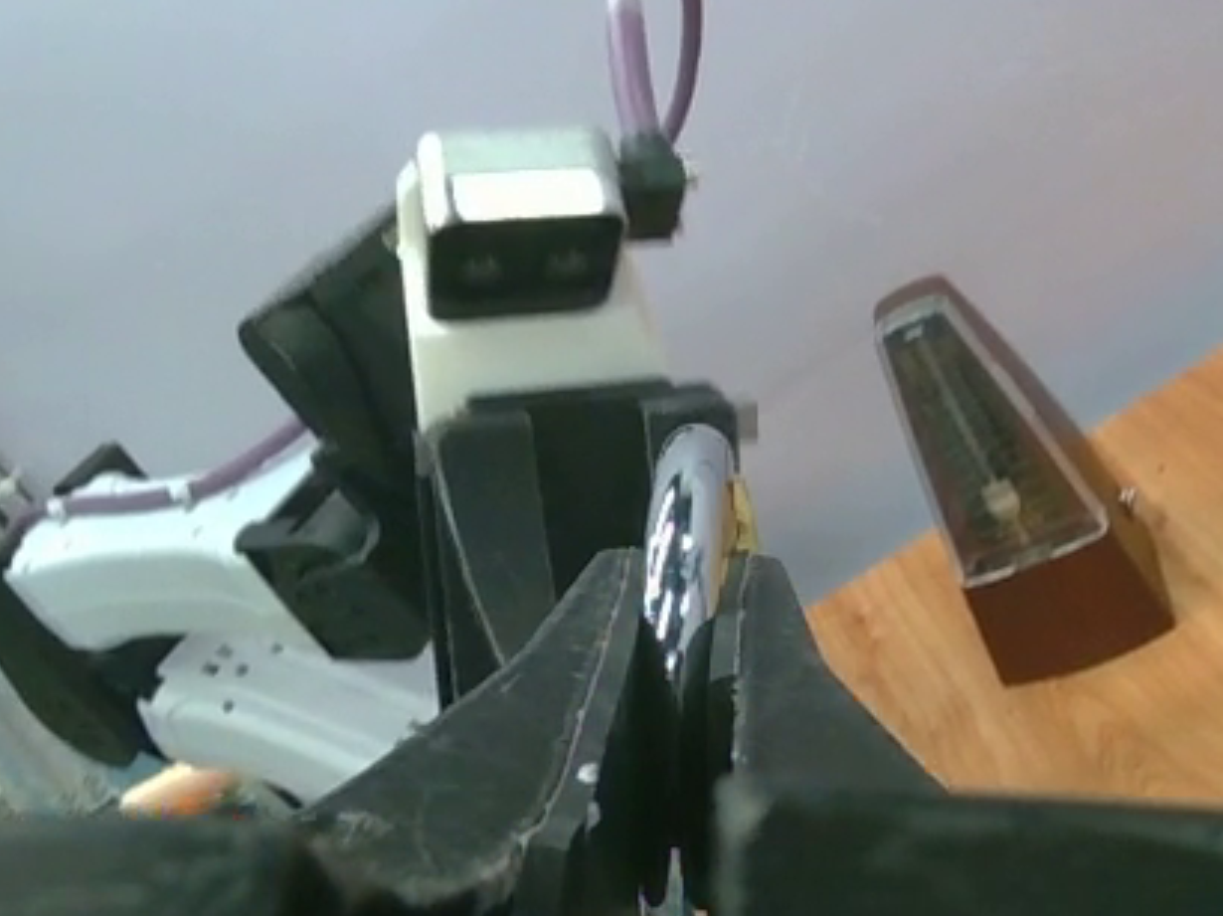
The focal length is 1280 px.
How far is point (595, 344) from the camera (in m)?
0.290
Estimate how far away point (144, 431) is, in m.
0.756
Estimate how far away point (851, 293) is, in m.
0.796
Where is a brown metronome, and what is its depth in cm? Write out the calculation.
Location: (1045, 541)
Endpoints: (944, 282), (1096, 662)
Size in the image = √((1096 − 944)² + (662 − 282)²) = 409 px
Actual size ≈ 20.4 cm
Depth = focal length × actual size ÷ size in the image = 1280 × 20.4 ÷ 409 = 63.8 cm
